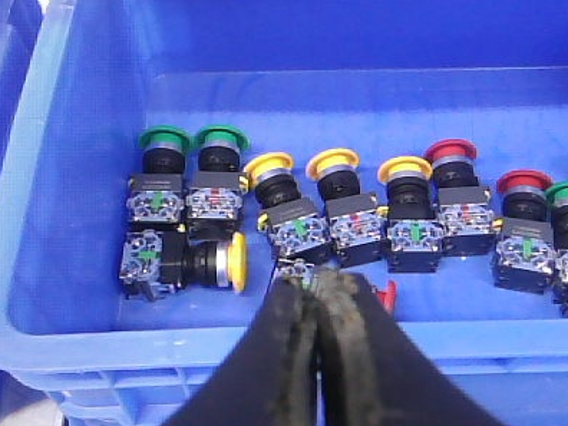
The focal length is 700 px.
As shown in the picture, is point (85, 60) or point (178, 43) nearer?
point (85, 60)

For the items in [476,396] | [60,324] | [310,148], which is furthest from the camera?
[310,148]

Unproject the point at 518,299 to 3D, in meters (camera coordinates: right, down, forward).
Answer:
(0.150, 0.055, 0.451)

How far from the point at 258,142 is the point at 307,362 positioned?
43.5cm

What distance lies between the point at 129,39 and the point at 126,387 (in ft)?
0.929

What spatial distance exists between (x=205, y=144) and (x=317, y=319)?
389 millimetres

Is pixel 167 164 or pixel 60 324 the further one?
pixel 167 164

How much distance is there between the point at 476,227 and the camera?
1.478 ft

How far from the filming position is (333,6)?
1.679ft

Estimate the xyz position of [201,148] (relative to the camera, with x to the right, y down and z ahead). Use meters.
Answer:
(-0.059, -0.046, 0.504)

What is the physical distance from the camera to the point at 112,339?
27.3 cm

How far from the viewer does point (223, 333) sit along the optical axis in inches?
10.77

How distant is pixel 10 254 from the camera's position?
29.5 centimetres

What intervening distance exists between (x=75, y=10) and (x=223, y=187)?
0.146 meters

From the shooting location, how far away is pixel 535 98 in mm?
548

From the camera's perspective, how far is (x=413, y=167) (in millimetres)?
477

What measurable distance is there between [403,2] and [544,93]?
14.0 centimetres

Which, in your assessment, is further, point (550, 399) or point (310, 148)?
point (310, 148)

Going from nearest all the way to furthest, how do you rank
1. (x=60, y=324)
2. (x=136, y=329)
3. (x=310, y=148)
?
(x=60, y=324)
(x=136, y=329)
(x=310, y=148)

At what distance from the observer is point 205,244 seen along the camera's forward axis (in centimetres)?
44.5

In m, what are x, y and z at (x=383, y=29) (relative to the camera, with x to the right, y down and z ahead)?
(0.077, -0.141, 0.531)

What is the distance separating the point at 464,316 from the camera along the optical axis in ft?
1.463

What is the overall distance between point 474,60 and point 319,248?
228mm
